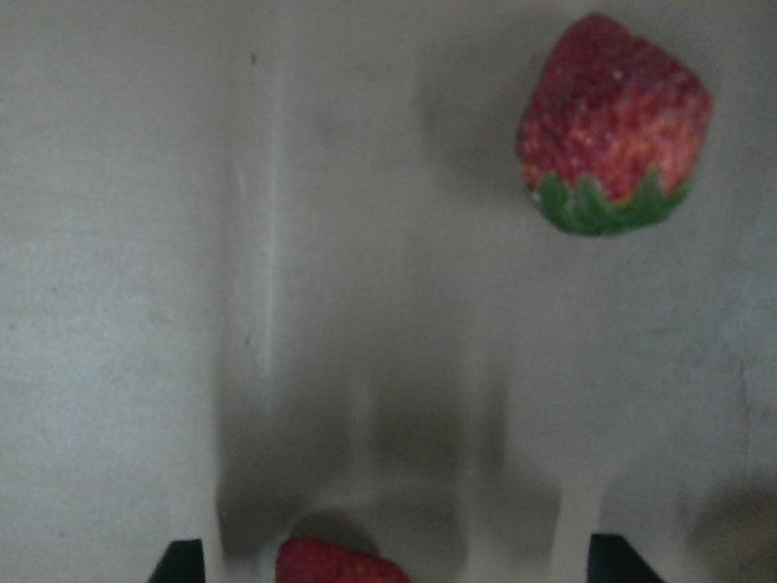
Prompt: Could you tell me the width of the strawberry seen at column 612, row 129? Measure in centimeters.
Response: 3.0 centimeters

